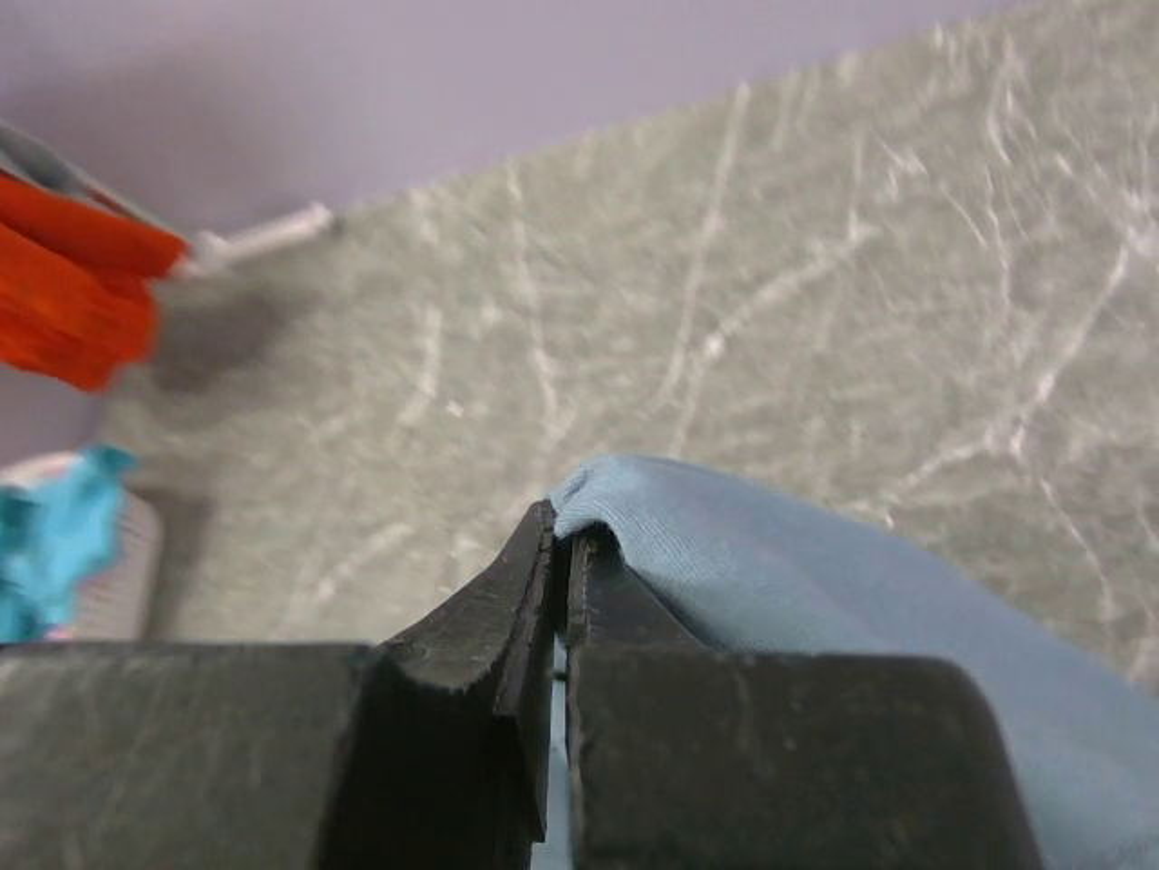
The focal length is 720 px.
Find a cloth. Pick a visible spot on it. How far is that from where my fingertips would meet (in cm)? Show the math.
Where the fingertips would meet: pixel (568, 520), depth ≈ 14.9 cm
Cloth: pixel (58, 524), depth ≈ 62.8 cm
Forward = object depth - fingertip depth = 62.8 - 14.9 = 47.9 cm
Right of the fingertips ≈ -47.2 cm
Down from the fingertips ≈ 6.5 cm
Distance = sqrt(forward^2 + right^2 + down^2) = sqrt(47.9^2 + (-47.2)^2 + 6.5^2) = 67.6 cm
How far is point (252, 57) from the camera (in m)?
0.643
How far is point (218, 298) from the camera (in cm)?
84.4
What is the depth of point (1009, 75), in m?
0.542
